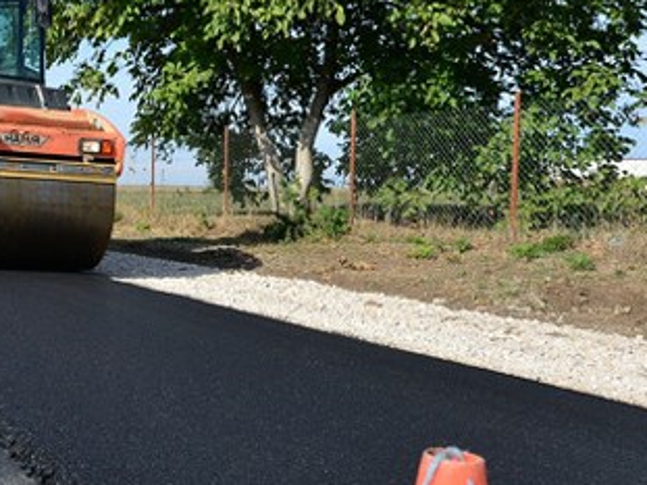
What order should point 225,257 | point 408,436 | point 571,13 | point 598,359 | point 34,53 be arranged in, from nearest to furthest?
point 408,436 → point 598,359 → point 34,53 → point 225,257 → point 571,13

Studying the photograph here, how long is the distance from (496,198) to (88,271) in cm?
660

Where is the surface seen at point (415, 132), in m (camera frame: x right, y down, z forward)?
(1.44, -1.78, 16.58)

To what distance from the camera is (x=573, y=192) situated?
15249 millimetres

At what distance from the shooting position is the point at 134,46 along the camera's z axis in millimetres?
18373

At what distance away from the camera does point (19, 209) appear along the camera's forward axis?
10.3m

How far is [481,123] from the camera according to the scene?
16.0 meters

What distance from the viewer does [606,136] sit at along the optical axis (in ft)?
51.7

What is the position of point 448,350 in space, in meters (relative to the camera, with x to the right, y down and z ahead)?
(0.89, 0.79, 7.52)

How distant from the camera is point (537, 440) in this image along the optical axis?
4860 mm

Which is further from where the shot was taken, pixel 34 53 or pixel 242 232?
pixel 242 232

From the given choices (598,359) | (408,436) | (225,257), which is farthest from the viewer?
(225,257)

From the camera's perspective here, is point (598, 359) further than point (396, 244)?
No

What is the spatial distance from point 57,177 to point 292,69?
354 inches

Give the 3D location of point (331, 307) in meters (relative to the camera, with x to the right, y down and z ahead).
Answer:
(0.07, 0.61, 9.66)

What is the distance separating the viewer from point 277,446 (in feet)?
14.5

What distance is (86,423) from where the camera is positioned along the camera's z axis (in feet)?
14.9

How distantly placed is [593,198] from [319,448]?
11638 mm

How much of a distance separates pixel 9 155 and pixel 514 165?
7013 millimetres

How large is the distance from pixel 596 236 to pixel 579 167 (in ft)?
6.84

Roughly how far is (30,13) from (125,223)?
9.39 metres

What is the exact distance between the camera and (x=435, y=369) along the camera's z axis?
21.5 feet

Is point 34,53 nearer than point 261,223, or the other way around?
point 34,53
